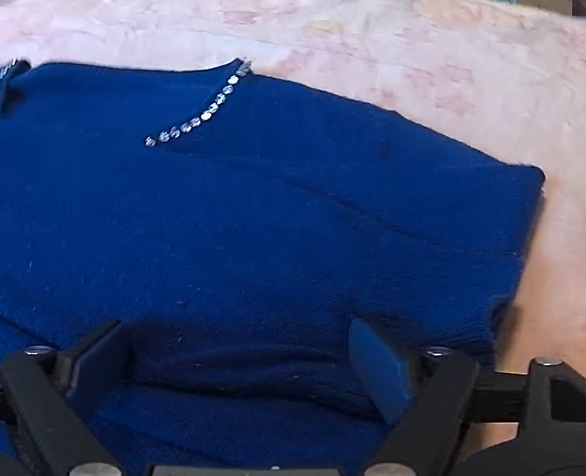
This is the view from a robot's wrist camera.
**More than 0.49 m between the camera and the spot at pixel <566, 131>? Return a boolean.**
false

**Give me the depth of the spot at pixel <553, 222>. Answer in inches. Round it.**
Somewhere near 8 in.

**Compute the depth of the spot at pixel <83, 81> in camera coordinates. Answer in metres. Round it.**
Roughly 0.28 m.

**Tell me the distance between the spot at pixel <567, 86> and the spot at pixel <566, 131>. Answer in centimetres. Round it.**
It's about 6 cm.

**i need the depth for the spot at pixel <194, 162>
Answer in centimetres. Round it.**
21 cm, roughly.

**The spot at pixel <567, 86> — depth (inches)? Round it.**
Close to 11 in.

